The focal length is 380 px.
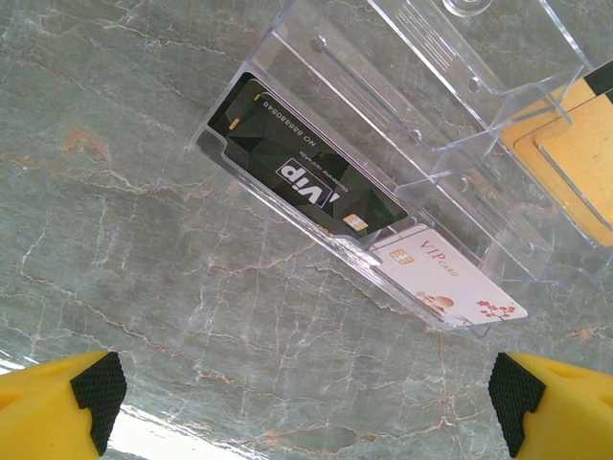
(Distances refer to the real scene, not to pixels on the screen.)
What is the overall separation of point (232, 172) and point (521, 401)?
152 millimetres

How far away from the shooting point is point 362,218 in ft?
0.614

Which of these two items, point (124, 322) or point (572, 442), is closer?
point (572, 442)

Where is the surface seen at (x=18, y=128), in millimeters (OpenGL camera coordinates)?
(-121, 44, -159)

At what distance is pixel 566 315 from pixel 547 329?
2.3 cm

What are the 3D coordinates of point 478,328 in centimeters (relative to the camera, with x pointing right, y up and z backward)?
(12.4, -6.8, -26.3)

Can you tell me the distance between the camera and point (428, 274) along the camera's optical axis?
0.670 ft

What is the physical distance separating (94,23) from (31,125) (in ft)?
0.175

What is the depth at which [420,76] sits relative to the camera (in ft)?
0.764

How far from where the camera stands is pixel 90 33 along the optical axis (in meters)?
0.167

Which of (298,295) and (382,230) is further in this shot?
(298,295)

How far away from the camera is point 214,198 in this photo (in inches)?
7.53

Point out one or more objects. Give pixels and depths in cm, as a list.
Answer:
- black VIP card (297, 172): 17.5 cm
- pinkish-white VIP card (445, 278): 20.3 cm

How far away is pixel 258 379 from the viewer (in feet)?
0.674

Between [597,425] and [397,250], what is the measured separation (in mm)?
136

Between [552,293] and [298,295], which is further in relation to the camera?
[552,293]

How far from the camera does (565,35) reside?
27.8 centimetres

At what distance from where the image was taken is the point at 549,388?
2.89 inches
